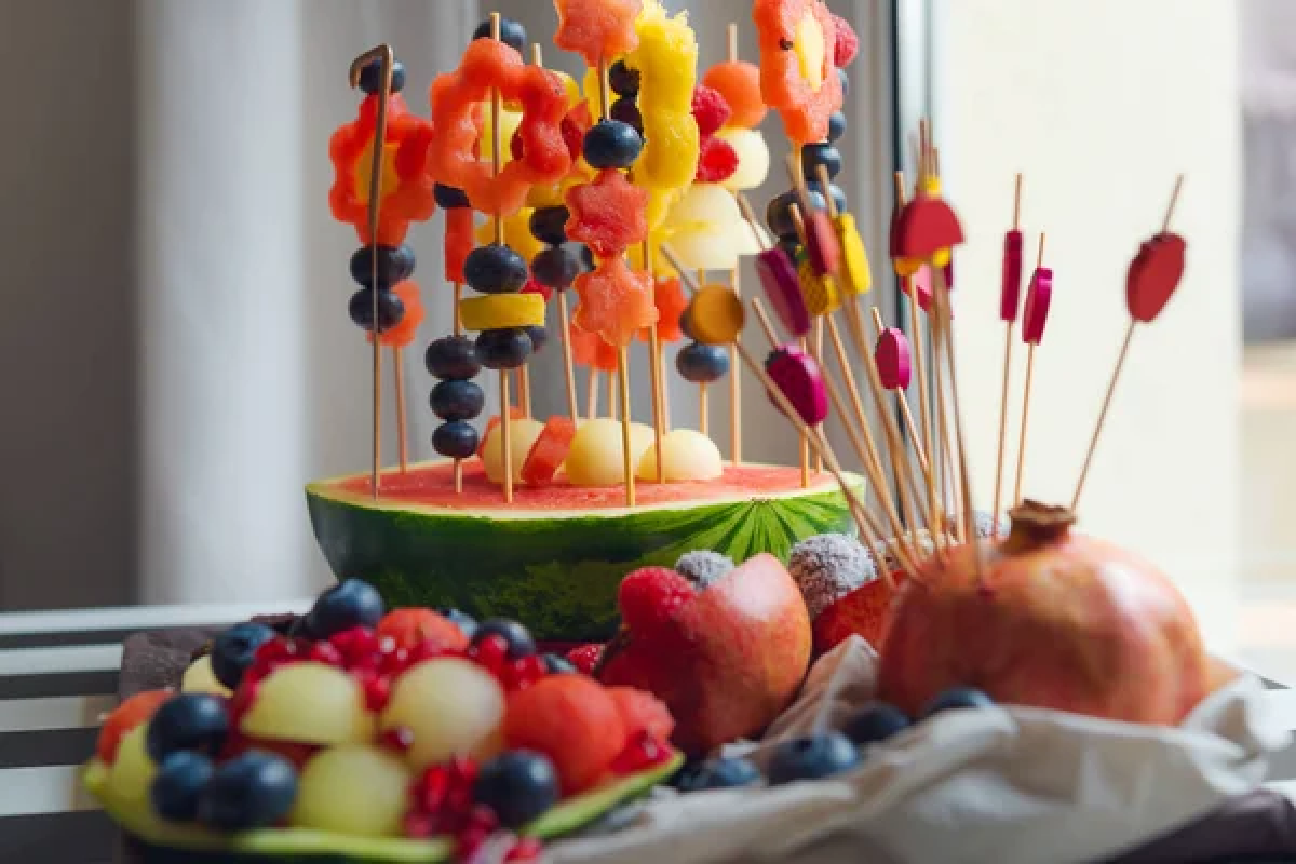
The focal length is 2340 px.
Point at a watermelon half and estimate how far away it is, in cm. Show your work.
Pixel: (554, 538)
Edge pixels: (320, 547), (852, 521)
Apparent size = sqrt((852 - 320)^2 + (547 - 521)^2) = 533 px
Real size ≈ 16.8 cm
Depth = focal length * real size / apparent size = 2340 * 16.8 / 533 = 73.8 cm
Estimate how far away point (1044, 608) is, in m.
0.580
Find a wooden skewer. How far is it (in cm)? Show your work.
Pixel: (374, 214)
Edge pixels: (374, 500), (379, 46)
Apparent size = sqrt((379 - 374)^2 + (500 - 46)^2) = 454 px
Real size ≈ 14.5 cm
Depth = focal length * real size / apparent size = 2340 * 14.5 / 454 = 74.7 cm
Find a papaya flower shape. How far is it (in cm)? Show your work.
Pixel: (394, 171)
Edge pixels: (376, 96), (381, 243)
Apparent size = sqrt((381 - 376)^2 + (243 - 96)^2) = 147 px
Real size ≈ 5.0 cm
Depth = focal length * real size / apparent size = 2340 * 5.0 / 147 = 79.6 cm
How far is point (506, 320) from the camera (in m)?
0.760
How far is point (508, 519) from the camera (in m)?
0.732
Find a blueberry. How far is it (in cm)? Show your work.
Pixel: (249, 793)
Edge pixels: (199, 817), (294, 772)
Apparent size = sqrt((294 - 199)^2 + (817 - 772)^2) = 105 px
Real size ≈ 2.4 cm
Depth = focal length * real size / apparent size = 2340 * 2.4 / 105 = 53.5 cm
